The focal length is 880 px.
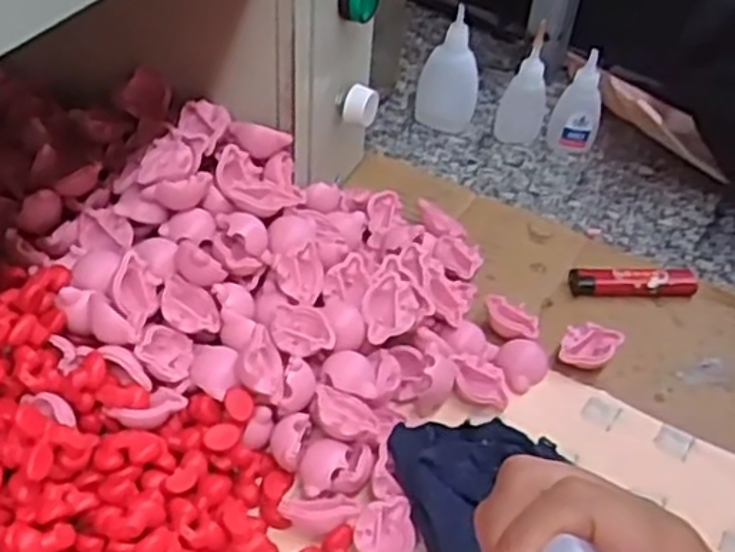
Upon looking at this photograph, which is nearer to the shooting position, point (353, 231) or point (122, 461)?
point (122, 461)

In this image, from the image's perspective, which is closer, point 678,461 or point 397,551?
point 397,551

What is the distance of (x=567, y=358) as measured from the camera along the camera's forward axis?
0.499 meters

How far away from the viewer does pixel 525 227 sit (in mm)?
591

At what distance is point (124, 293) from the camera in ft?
1.406

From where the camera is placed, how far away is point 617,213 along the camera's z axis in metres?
0.620

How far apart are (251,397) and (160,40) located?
22.2 cm

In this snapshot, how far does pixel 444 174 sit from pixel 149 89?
223mm

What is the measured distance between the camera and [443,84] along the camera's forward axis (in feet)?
2.160

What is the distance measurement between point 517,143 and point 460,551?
36.0 centimetres

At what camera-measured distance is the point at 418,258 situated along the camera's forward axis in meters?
0.518

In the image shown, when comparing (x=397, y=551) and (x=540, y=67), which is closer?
(x=397, y=551)

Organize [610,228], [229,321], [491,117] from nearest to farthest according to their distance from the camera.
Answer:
1. [229,321]
2. [610,228]
3. [491,117]

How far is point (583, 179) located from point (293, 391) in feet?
1.042

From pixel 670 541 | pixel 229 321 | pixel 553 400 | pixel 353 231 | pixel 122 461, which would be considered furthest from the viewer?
pixel 353 231

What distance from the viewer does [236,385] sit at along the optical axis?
1.372 ft

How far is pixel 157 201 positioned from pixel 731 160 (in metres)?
0.372

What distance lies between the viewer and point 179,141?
18.83 inches

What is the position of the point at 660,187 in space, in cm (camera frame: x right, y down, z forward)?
(20.5, -6.2, 64.2)

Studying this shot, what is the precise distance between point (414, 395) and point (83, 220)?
0.200m

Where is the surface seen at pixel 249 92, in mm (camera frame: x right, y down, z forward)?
(-73, -112, 540)

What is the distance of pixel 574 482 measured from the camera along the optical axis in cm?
26.7

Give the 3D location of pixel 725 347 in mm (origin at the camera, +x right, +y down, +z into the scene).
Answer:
(205, 41, 524)
